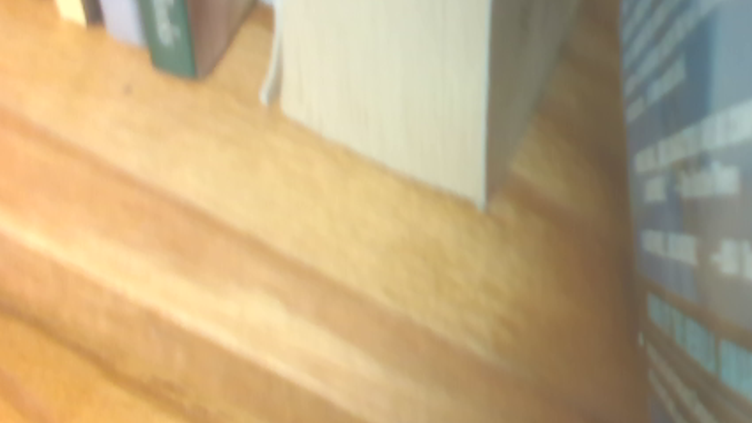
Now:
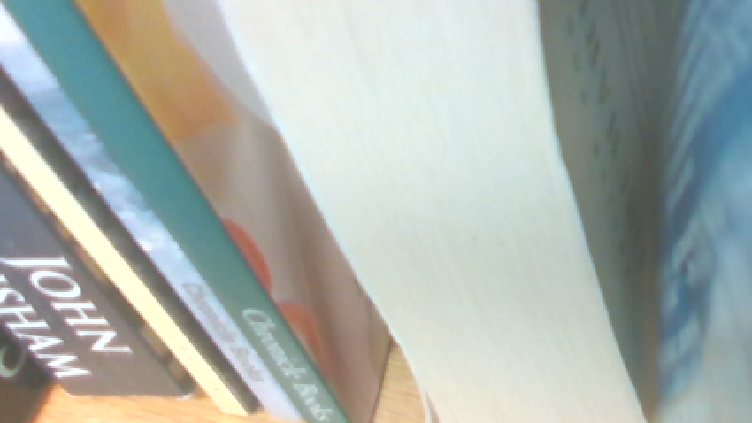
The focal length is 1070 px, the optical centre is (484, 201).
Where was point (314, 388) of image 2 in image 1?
out of view
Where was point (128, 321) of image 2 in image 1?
out of view
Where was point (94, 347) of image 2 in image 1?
out of view
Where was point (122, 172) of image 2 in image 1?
out of view
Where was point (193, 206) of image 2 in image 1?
out of view
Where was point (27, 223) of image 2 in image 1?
out of view
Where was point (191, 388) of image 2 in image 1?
out of view
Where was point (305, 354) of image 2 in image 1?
out of view
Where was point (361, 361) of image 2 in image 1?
[219, 3]
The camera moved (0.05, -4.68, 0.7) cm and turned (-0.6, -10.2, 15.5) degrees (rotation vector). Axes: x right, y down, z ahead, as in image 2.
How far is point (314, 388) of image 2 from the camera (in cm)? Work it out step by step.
Same point in image 1: out of view, so can't triangulate
Estimated depth ≈ 14.8 cm
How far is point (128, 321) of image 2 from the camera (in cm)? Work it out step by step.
Same point in image 1: out of view, so can't triangulate
Estimated depth ≈ 14.3 cm
